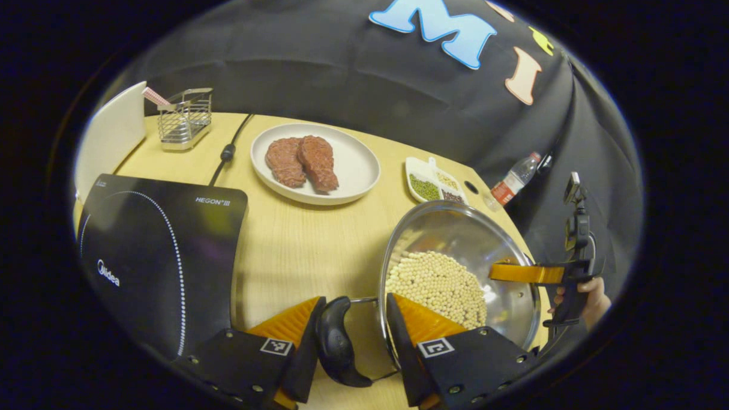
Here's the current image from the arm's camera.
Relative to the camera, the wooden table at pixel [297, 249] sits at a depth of 186 mm.
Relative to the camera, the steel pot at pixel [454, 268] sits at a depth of 235 mm.
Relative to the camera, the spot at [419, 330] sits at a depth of 83 mm.
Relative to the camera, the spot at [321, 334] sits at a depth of 84 mm.
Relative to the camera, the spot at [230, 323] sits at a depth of 76 mm.
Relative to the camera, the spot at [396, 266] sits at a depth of 200 mm.
